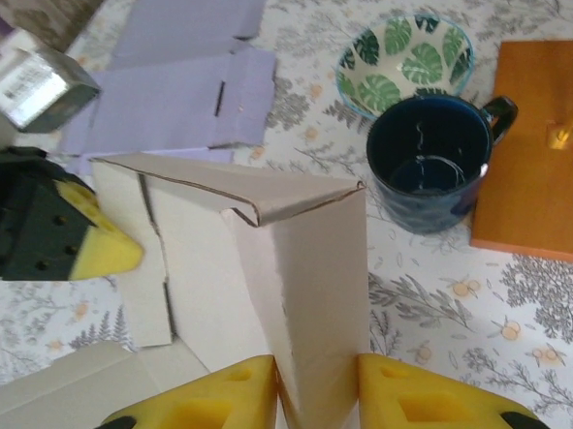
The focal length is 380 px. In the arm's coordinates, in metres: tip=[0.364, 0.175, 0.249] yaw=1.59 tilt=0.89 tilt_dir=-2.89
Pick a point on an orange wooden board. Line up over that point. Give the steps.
Orange wooden board: at (556, 162)
Where the gripper would land: (315, 373)
Error right in the image ≈ 0.152 m
Error up in the image ≈ 0.170 m
Image right, in the arm's axes = (cos(yaw), sin(yaw)) = (cos(1.59), sin(1.59)) = (-0.019, 1.000)
Image up, in the arm's axes = (-sin(yaw), cos(yaw)) = (-1.000, -0.019)
Move = error right × image right + error up × image up = 0.152 × (-0.019, 1.000) + 0.170 × (-1.000, -0.019) = (-0.173, 0.149) m
New position = tip + move = (0.364, 0.175) + (-0.173, 0.149) = (0.191, 0.324) m
Length of the move = √((-0.173)² + 0.149²) = 0.228 m
Already lined up (within 0.02 m)? 0.228 ≥ 0.02, so no
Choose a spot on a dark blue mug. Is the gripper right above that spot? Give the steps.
Dark blue mug: at (431, 162)
Where the gripper would land: (315, 373)
Error right in the image ≈ 0.056 m
Error up in the image ≈ 0.193 m
Image right, in the arm's axes = (cos(yaw), sin(yaw)) = (cos(1.59), sin(1.59)) = (-0.019, 1.000)
Image up, in the arm's axes = (-sin(yaw), cos(yaw)) = (-1.000, -0.019)
Move = error right × image right + error up × image up = 0.056 × (-0.019, 1.000) + 0.193 × (-1.000, -0.019) = (-0.194, 0.052) m
New position = tip + move = (0.364, 0.175) + (-0.194, 0.052) = (0.170, 0.227) m
Length of the move = √((-0.194)² + 0.052²) = 0.201 m
Lined up (within 0.02 m)? 0.201 ≥ 0.02, so no
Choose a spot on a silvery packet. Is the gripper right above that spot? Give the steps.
Silvery packet: at (42, 84)
Where the gripper would land: (315, 373)
Error right in the image ≈ -0.144 m
Error up in the image ≈ 0.142 m
Image right, in the arm's axes = (cos(yaw), sin(yaw)) = (cos(1.59), sin(1.59)) = (-0.019, 1.000)
Image up, in the arm's axes = (-sin(yaw), cos(yaw)) = (-1.000, -0.019)
Move = error right × image right + error up × image up = -0.144 × (-0.019, 1.000) + 0.142 × (-1.000, -0.019) = (-0.139, -0.147) m
New position = tip + move = (0.364, 0.175) + (-0.139, -0.147) = (0.225, 0.028) m
Length of the move = √((-0.139)² + (-0.147)²) = 0.202 m
Lined up (within 0.02 m)? 0.202 ≥ 0.02, so no
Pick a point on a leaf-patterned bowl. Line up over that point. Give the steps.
Leaf-patterned bowl: at (405, 55)
Where the gripper would land: (315, 373)
Error right in the image ≈ 0.047 m
Error up in the image ≈ 0.314 m
Image right, in the arm's axes = (cos(yaw), sin(yaw)) = (cos(1.59), sin(1.59)) = (-0.019, 1.000)
Image up, in the arm's axes = (-sin(yaw), cos(yaw)) = (-1.000, -0.019)
Move = error right × image right + error up × image up = 0.047 × (-0.019, 1.000) + 0.314 × (-1.000, -0.019) = (-0.315, 0.041) m
New position = tip + move = (0.364, 0.175) + (-0.315, 0.041) = (0.049, 0.216) m
Length of the move = √((-0.315)² + 0.041²) = 0.318 m
Already lined up (within 0.02 m)? 0.318 ≥ 0.02, so no
